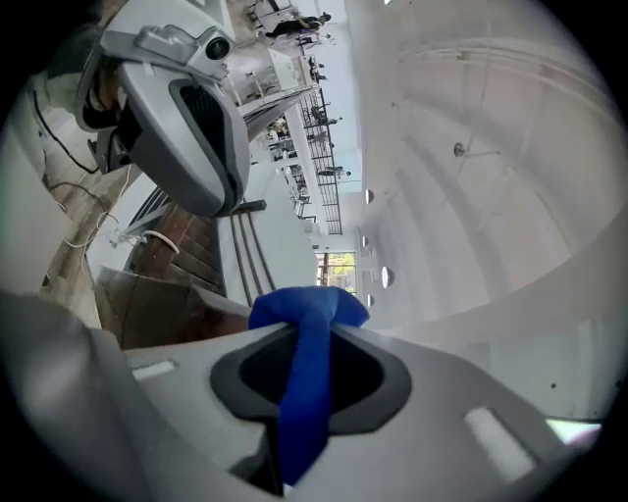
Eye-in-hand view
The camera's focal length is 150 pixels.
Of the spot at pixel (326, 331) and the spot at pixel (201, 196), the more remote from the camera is the spot at pixel (326, 331).
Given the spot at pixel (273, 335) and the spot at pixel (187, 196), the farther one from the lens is the spot at pixel (273, 335).
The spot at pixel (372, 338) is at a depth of 75 mm.
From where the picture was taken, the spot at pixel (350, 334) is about 81 mm away.
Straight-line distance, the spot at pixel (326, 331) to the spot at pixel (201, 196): 103 mm.
